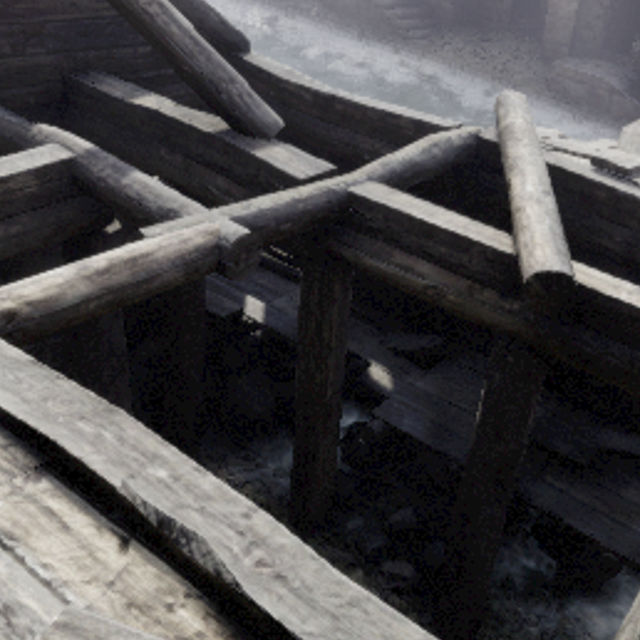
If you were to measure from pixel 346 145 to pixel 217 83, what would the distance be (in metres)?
2.73

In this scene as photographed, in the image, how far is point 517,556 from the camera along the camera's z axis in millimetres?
10645

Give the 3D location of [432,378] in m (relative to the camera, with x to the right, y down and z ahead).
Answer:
(1.52, 0.76, 10.32)

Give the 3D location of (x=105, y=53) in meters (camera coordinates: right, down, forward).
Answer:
(-2.63, -3.40, 10.56)

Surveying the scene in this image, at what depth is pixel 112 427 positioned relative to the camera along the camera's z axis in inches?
179

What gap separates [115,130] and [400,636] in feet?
25.9

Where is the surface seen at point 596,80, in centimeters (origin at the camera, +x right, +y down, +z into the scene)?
(993, -859, 2693)

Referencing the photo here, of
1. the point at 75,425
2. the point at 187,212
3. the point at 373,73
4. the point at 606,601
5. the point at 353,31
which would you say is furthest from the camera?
the point at 353,31

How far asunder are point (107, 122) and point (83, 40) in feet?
3.85

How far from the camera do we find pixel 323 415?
9.59 m

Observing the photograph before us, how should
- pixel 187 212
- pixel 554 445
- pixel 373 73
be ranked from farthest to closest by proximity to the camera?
pixel 373 73, pixel 554 445, pixel 187 212

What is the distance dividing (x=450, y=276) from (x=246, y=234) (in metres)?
1.94

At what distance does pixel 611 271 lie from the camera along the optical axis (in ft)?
29.0

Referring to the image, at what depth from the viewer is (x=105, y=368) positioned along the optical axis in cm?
928

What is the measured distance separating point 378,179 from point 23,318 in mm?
3809

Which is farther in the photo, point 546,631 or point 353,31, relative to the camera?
point 353,31

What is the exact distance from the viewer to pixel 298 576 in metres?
3.68

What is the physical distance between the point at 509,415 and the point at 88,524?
14.6 ft

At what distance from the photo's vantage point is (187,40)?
839cm

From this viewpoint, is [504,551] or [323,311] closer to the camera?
[323,311]

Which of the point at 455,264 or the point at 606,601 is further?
the point at 606,601

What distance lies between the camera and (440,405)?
9.84 meters

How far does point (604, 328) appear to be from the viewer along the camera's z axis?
6.40 m
